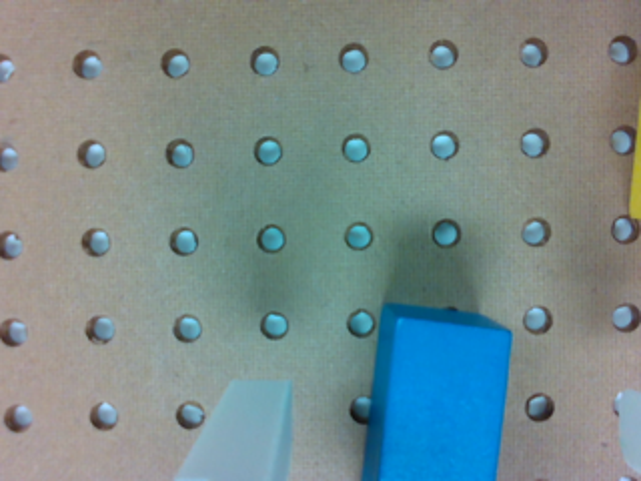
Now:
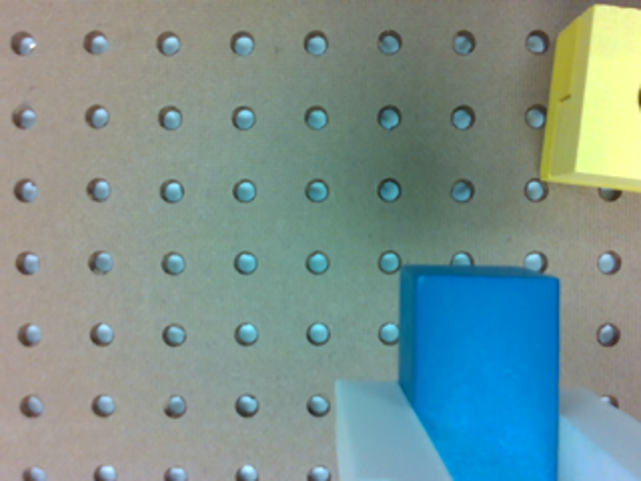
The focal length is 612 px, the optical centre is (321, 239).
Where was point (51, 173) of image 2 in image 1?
[37, 223]
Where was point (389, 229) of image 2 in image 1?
[447, 280]
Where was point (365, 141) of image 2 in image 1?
[416, 175]
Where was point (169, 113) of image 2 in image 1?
[178, 147]
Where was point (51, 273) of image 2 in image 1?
[41, 344]
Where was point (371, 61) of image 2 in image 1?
[421, 78]
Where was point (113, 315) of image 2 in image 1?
[116, 393]
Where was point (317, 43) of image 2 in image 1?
[355, 57]
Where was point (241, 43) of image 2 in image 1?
[263, 60]
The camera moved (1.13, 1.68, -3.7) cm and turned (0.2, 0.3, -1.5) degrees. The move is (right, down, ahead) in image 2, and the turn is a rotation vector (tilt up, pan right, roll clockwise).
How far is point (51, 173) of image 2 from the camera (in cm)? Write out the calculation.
Match in image 1: (37, 223)
Lens distortion: small
With the camera's turn undone = (37, 223) rotated by (-0.2, -0.3, 1.5) degrees = (34, 218)
Disparity in y = 218 - 173 = 45 px
Pixels from centre = 218 - 239 = -21 px
Depth = (focal length * move down - pixels from centre * move ahead) / disparity = (612 * 1.68 - (-21) * (-3.7)) / 45 = (1028.16 - 77.7) / 45 = 950.46 / 45 = 21.1 cm
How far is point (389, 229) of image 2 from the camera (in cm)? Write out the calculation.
Match in image 1: (447, 280)
Lens distortion: small
With the camera's turn undone = (447, 280) rotated by (-0.2, -0.3, 1.5) degrees = (443, 285)
Disparity in y = 285 - 229 = 56 px
Pixels from centre = 285 - 239 = 46 px
Depth = (focal length * move down - pixels from centre * move ahead) / disparity = (612 * 1.68 - 46 * (-3.7)) / 56 = (1028.16 - (-170.2)) / 56 = 1198.36 / 56 = 21.4 cm
